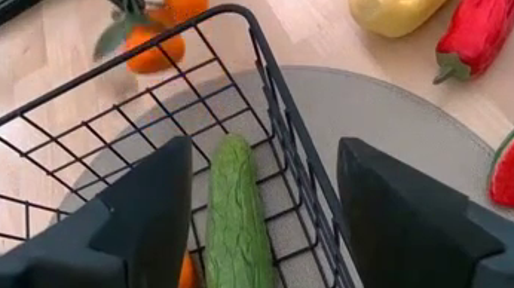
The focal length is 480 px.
**Suppose the red chili at (470, 43) is dragged straight away from the cucumber. Which way does it move in the camera's view, right or left?**
Right

**If a waterline drawn on the image rose steadily from its bottom edge, which of the cucumber or the red chili at (470, 43) would it reach first?**
The cucumber

**Sliding the red chili at (470, 43) straight sideways in the image until it meets the cucumber, which direction would it travel: left or right?**
Left

**Using top-left origin pixel coordinates, which of the cucumber or the red chili at (470, 43) has the maximum vertical coordinate?**
The cucumber

